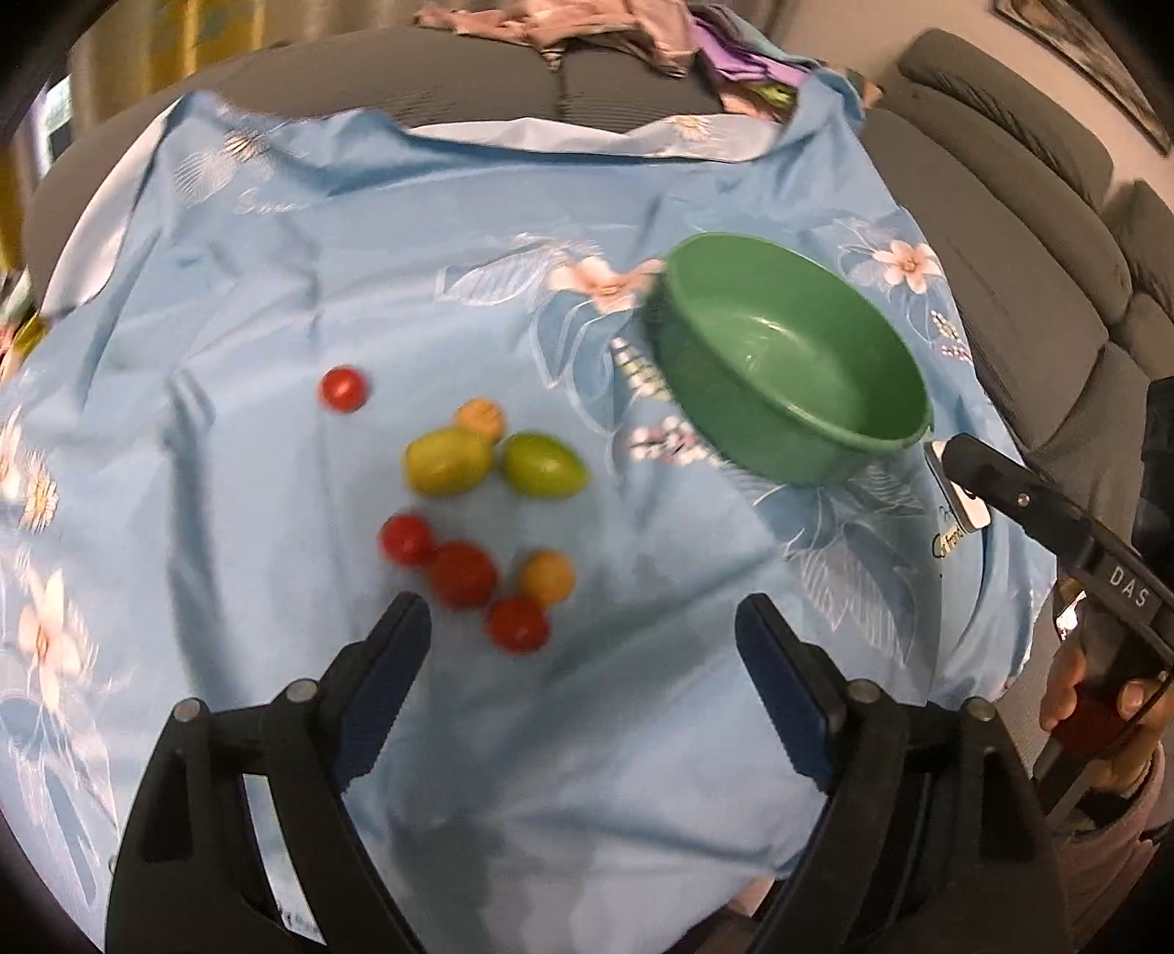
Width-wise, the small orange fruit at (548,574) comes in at one inch.
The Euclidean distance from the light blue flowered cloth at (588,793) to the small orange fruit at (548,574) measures four inches.
